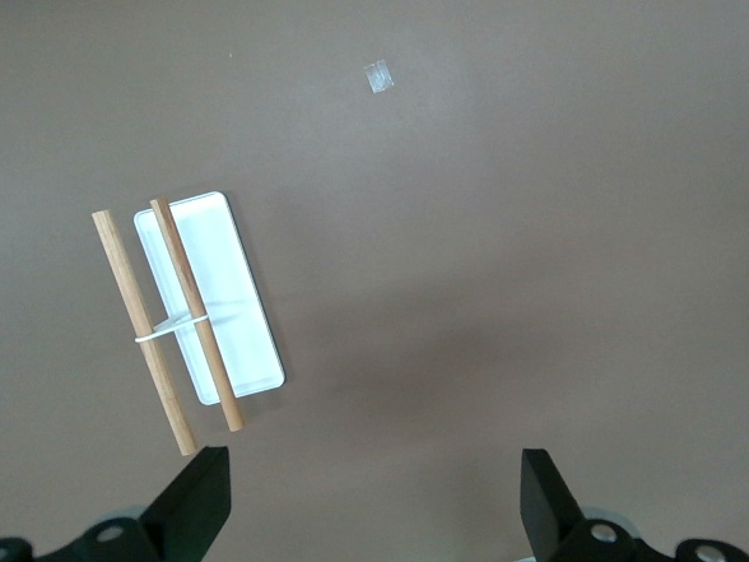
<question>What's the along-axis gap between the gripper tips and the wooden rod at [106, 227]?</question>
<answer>Roughly 27.6 centimeters</answer>
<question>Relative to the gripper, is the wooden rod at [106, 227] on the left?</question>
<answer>Yep</answer>
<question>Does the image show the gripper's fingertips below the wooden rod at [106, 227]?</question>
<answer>Yep</answer>
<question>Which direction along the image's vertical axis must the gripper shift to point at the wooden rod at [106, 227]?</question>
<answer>Up</answer>
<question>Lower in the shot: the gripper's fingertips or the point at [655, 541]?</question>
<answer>The point at [655, 541]</answer>
